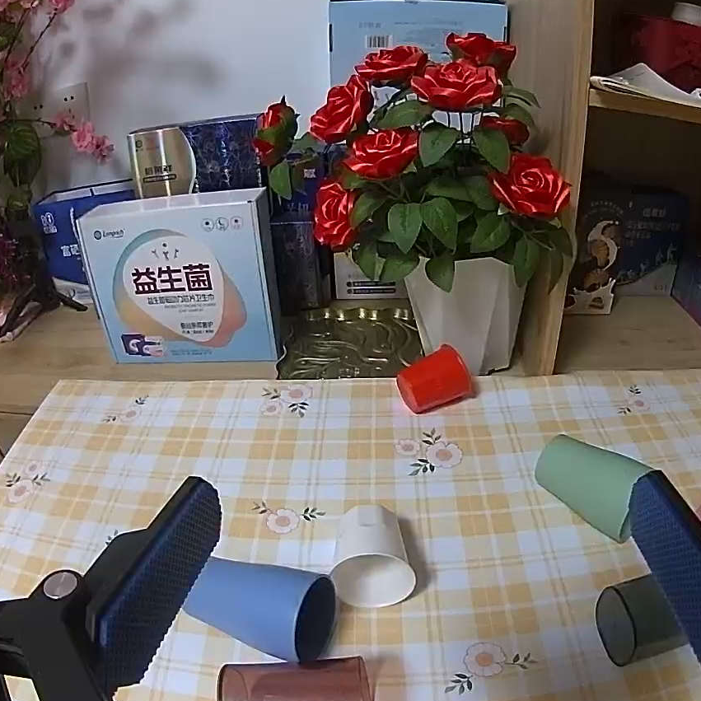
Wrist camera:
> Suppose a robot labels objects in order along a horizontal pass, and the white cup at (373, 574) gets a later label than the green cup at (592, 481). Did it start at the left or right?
right
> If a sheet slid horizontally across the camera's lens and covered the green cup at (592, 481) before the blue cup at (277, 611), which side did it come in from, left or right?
right
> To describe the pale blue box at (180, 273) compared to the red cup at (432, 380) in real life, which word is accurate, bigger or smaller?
bigger
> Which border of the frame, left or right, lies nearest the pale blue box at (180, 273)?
left
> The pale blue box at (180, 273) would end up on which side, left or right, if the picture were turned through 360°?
left
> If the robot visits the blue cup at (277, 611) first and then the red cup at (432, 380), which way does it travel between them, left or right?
right
